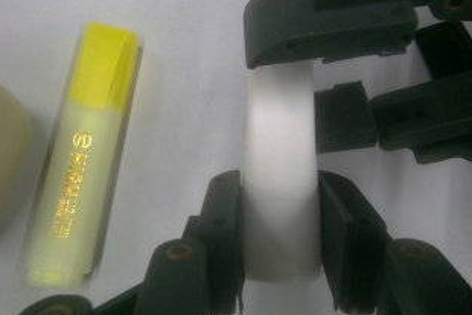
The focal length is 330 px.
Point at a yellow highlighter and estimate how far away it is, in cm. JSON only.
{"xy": [84, 148], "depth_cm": 14.4}
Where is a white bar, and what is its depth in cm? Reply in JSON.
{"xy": [279, 133], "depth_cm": 8.4}
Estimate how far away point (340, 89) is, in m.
0.123
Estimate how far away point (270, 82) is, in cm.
8.8
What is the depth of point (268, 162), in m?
0.083
